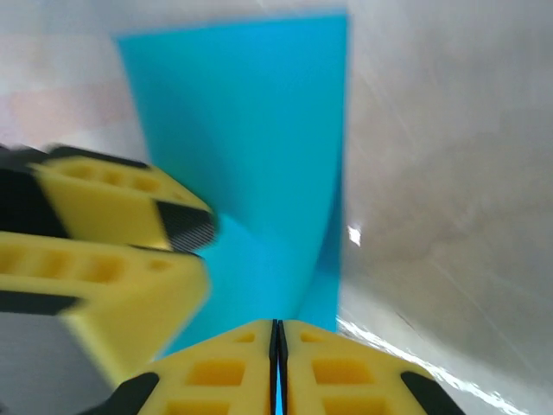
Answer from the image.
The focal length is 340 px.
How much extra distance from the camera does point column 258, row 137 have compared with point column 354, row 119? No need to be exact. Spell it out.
Two centimetres

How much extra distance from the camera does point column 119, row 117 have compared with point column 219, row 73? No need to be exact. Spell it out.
Five centimetres

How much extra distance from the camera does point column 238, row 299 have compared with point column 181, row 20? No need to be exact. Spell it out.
Four centimetres

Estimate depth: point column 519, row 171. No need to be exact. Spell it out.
Six centimetres

